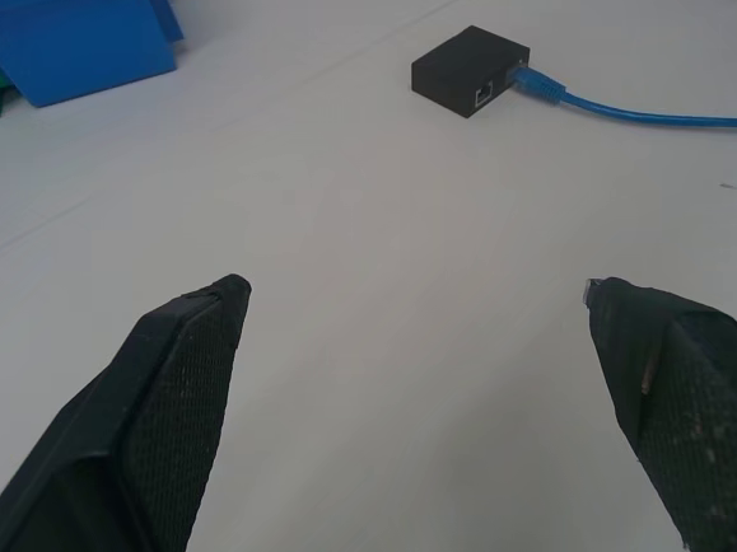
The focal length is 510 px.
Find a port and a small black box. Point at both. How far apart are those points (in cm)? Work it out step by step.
Port: pixel (485, 94), depth: about 28.0 cm
Small black box: pixel (462, 75), depth: about 27.6 cm
Gap in the image plane: about 1.6 cm
Depth gap = 28.0 - 27.6 = 0.4 cm
Distance = sqrt(gap in the image plane^2 + depth gap^2) = sqrt(1.6^2 + 0.4^2) = 1.6 cm
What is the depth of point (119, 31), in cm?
32.3
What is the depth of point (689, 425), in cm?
6.8
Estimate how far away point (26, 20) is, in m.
0.303
